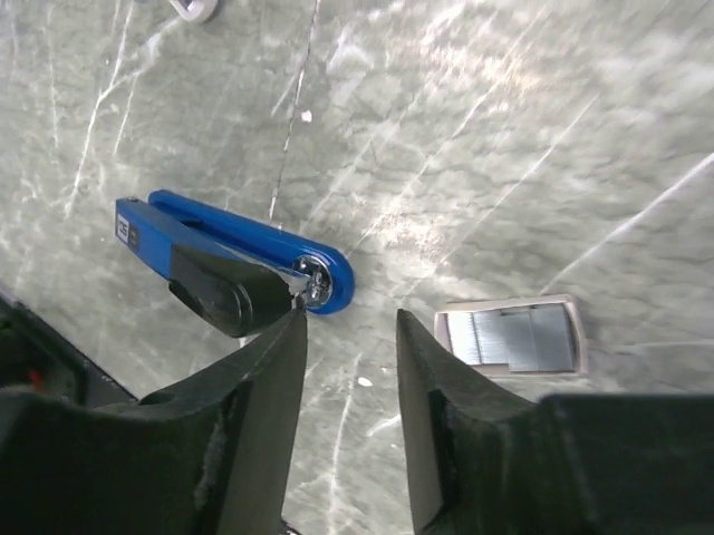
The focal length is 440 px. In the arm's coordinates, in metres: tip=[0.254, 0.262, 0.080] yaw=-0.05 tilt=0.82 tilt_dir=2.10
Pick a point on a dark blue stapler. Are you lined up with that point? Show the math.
Dark blue stapler: pixel (239, 270)
Where the gripper would land if lowered vertically: (429, 276)
Error right in the picture ≈ -0.065 m
Error up in the picture ≈ 0.007 m
Picture right, in the arm's axes = (cos(yaw), sin(yaw)) = (cos(-0.05), sin(-0.05)) = (0.999, -0.050)
Picture up, in the arm's axes = (-sin(yaw), cos(yaw)) = (0.050, 0.999)
Move = error right · picture right + error up · picture up = -0.065 · (0.999, -0.050) + 0.007 · (0.050, 0.999) = (-0.065, 0.010) m
Goal = tip + move = (0.254, 0.262) + (-0.065, 0.010) = (0.189, 0.272) m
Length of the move = √((-0.065)² + 0.010²) = 0.066 m
Lined up (within 0.02 m)? 0.066 ≥ 0.02, so no
